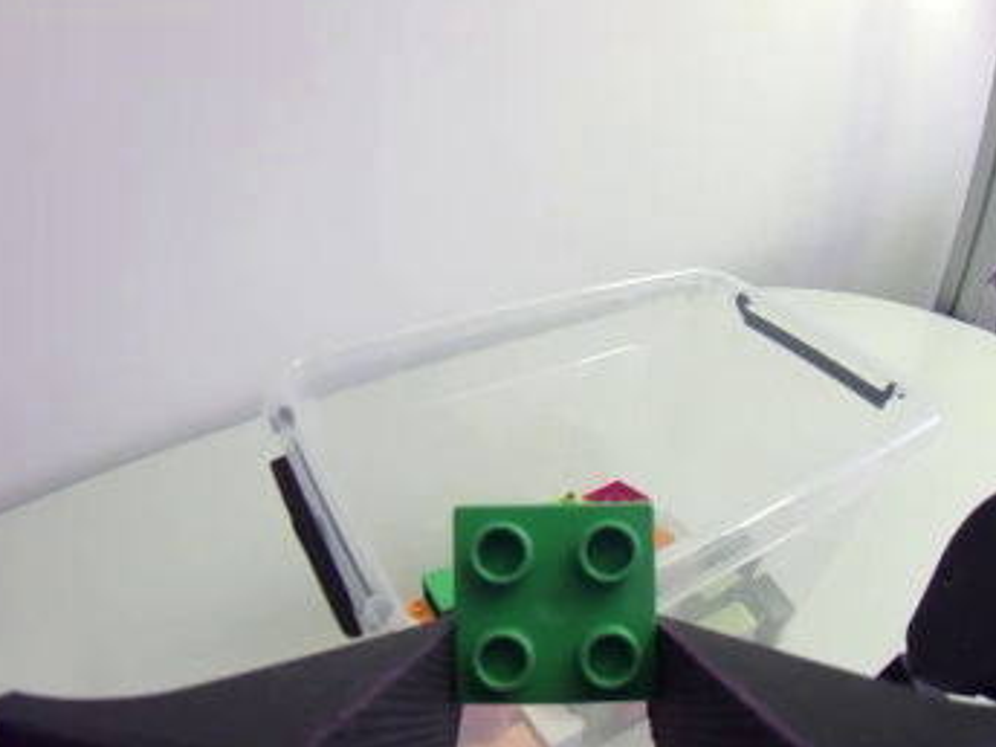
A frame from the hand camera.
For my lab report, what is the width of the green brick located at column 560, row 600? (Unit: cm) 3.1 centimetres.
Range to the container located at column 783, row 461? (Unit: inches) 15.2 inches.
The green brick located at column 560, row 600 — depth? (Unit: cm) 9.7 centimetres.
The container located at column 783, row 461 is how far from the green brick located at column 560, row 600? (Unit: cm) 32.2 centimetres.
